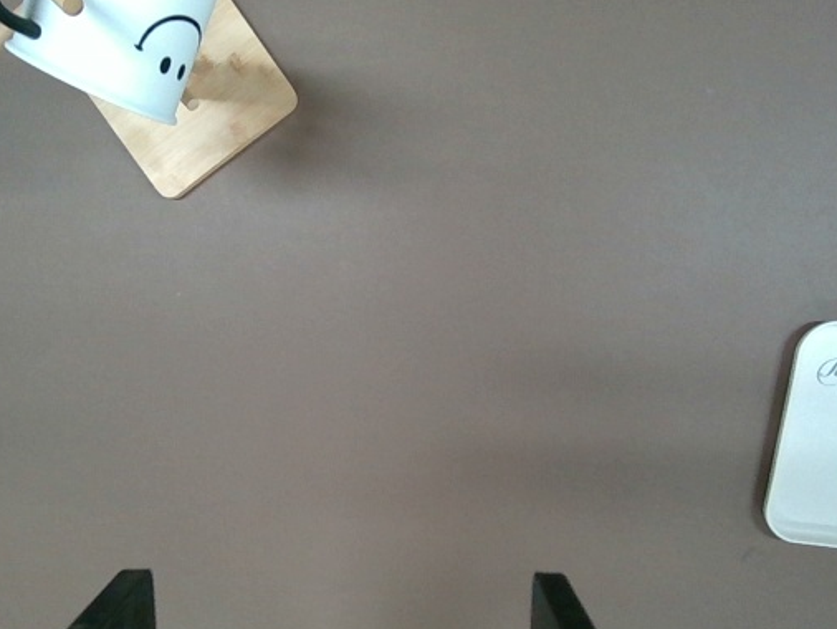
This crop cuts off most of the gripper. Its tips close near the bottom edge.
What's the left/right, up/down, in/out move that gets the jaws onto the cup?
Answer: Go 0.116 meters left, 0.202 meters up and 0.166 meters forward.
